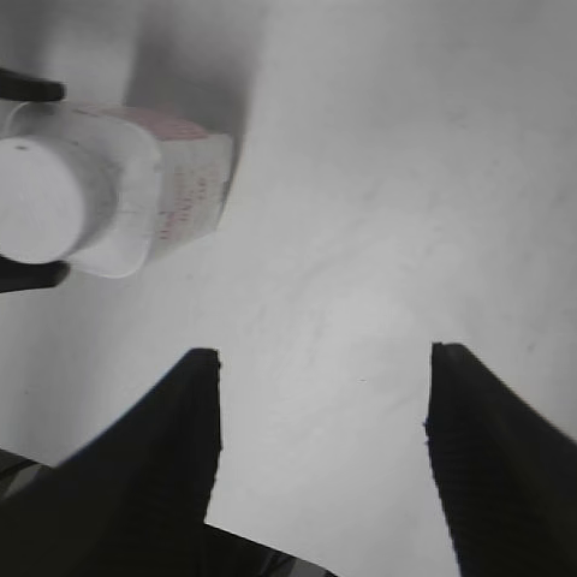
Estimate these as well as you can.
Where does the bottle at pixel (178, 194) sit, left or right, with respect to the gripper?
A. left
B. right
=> A. left
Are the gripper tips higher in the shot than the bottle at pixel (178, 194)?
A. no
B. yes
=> A. no
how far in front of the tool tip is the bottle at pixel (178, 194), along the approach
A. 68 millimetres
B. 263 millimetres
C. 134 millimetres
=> C. 134 millimetres
